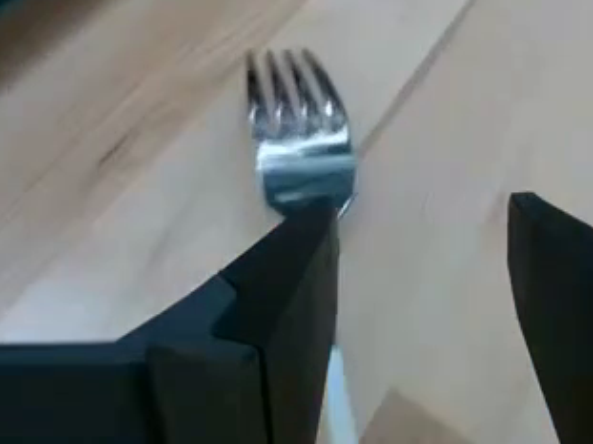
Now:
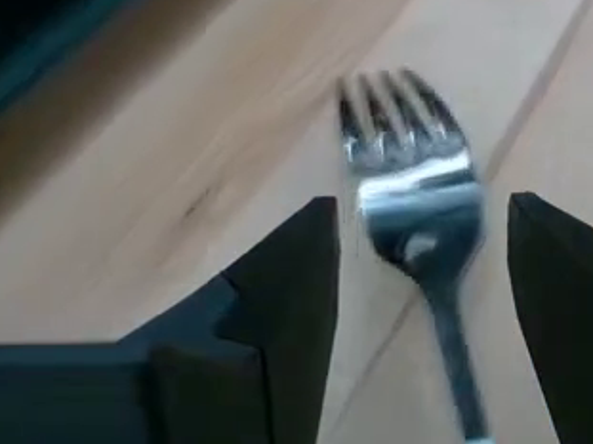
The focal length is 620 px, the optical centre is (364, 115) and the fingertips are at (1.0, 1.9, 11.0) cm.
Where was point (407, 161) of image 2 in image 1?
[298, 131]
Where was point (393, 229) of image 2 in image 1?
[281, 186]
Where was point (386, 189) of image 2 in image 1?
[279, 154]
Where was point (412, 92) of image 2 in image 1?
[309, 71]
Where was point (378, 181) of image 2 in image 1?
[273, 147]
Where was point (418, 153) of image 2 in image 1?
[308, 125]
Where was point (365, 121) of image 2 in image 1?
[267, 92]
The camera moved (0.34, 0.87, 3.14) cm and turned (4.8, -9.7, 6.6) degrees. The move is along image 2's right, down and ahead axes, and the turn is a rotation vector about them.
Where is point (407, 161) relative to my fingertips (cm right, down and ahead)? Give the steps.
Match in image 1: (298, 131)
Lens distortion: small
Corrected for the turn = (298, 131) rotated by (-4.8, 9.7, -6.6) degrees = (408, 185)
Disparity in y = 185 - 161 = 24 px
Pixels from centre = 185 - 115 = 70 px
Depth = (focal length * move down - pixels from centre * move ahead) / disparity = (620 * 0.87 - 70 * 3.14) / 24 = (539.4 - 219.8) / 24 = 319.6 / 24 = 13.3 cm
Right of the camera = (x - centre x) * depth / focal length = (407 - 364) * 13.3 / 620 = 0.9 cm
Down from the camera = (y - centre y) * depth / focal length = (161 - 115) * 13.3 / 620 = 1.0 cm
From the fingertips = (right, down, depth) - fingertips = (0.9, 1.0, 13.3) - (1.0, 1.9, 11.0) = (-0.1, -0.9, 2.3) cm
Between the fingers? no
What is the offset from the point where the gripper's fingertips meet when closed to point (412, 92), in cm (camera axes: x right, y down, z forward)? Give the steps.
Match in image 1: (309, 71)
Lens distortion: small
Corrected for the turn = (309, 71) rotated by (-4.8, 9.7, -6.6) degrees = (412, 124)
Disparity in y = 124 - 92 = 32 px
Pixels from centre = 124 - 115 = 9 px
Depth = (focal length * move down - pixels from centre * move ahead) / disparity = (620 * 0.87 - 9 * 3.14) / 32 = (539.4 - 28.26) / 32 = 511.14 / 32 = 16.0 cm
Right of the camera = (x - centre x) * depth / focal length = (412 - 364) * 16.0 / 620 = 1.2 cm
Down from the camera = (y - centre y) * depth / focal length = (92 - 115) * 16.0 / 620 = -0.6 cm
From the fingertips = (right, down, depth) - fingertips = (1.2, -0.6, 16.0) - (1.0, 1.9, 11.0) = (0.2, -2.5, 5.0) cm
Between the fingers? no
